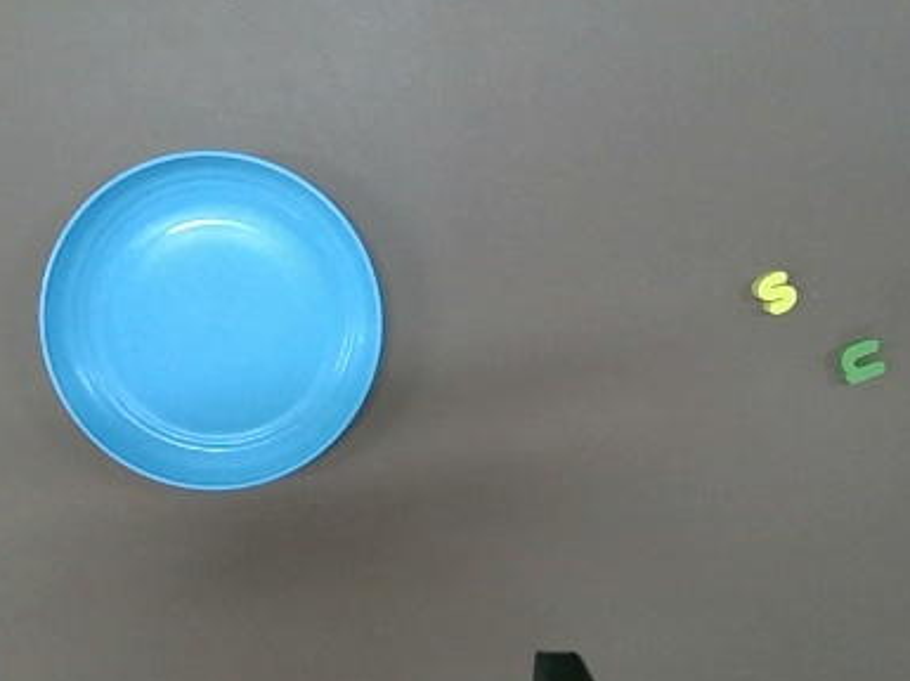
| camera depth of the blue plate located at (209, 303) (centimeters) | 54.5 |
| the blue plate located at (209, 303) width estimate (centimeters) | 19.7 |
